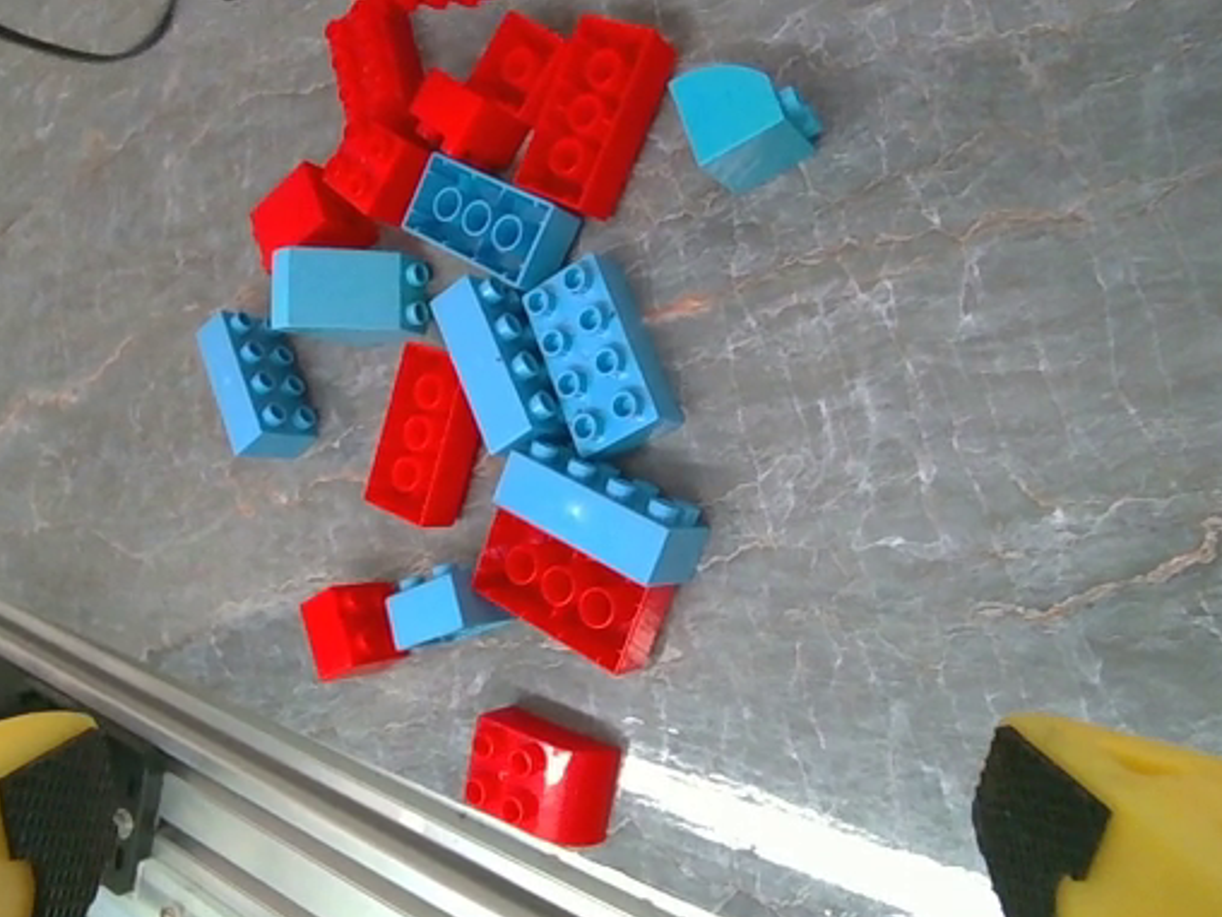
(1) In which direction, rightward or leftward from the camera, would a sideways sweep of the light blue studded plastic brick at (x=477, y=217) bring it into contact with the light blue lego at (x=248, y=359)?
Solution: Leftward.
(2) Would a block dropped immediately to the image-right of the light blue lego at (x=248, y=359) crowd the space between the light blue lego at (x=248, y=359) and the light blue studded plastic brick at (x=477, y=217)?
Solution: Yes.
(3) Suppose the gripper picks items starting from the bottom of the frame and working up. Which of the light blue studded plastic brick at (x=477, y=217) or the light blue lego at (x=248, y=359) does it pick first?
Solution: The light blue lego.
